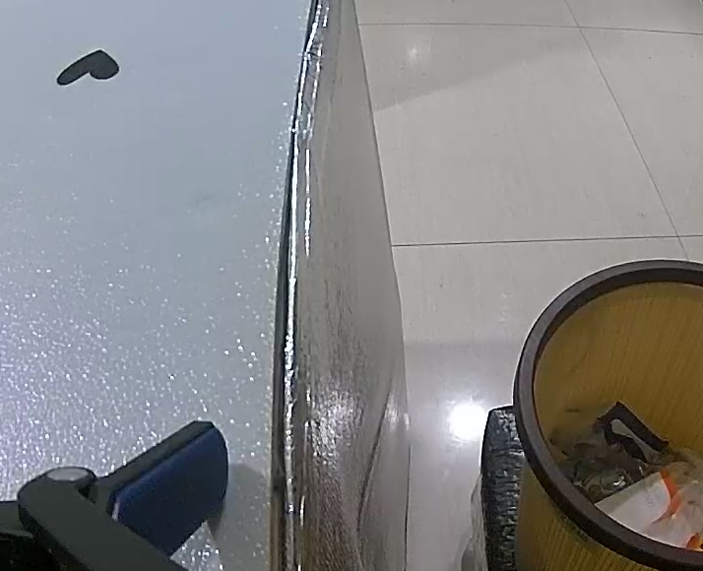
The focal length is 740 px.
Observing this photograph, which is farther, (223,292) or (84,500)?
(223,292)

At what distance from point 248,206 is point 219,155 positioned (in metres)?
0.029

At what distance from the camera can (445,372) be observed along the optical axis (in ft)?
3.585

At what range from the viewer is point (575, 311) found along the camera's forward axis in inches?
20.48

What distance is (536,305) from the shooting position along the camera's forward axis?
1.168m

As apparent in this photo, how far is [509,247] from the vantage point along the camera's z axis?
1.259 m

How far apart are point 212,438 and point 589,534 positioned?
32.4 cm

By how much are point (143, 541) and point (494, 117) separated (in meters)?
1.515

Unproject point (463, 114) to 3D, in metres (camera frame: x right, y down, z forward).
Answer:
(0.233, -0.363, 1.522)

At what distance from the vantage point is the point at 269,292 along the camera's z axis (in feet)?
0.649

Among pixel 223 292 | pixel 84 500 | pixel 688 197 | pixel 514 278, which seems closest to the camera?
pixel 84 500

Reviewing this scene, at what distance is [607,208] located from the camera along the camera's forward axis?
1.317 metres

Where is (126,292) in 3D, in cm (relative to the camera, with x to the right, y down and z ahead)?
(-6.3, 0.2, 20.0)

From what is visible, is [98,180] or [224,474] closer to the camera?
[224,474]

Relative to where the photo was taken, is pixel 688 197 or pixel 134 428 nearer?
pixel 134 428

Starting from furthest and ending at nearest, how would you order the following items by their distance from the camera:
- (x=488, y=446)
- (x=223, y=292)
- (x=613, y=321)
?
(x=488, y=446) → (x=613, y=321) → (x=223, y=292)

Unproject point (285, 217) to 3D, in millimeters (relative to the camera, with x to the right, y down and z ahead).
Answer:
(-20, -20, 220)

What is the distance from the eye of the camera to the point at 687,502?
0.541 m

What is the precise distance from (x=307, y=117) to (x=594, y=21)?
1.804 m

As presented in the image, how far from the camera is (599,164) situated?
1402 mm

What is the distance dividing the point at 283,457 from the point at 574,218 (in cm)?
121.7

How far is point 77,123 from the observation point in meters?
0.258

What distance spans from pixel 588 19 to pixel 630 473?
1.566m
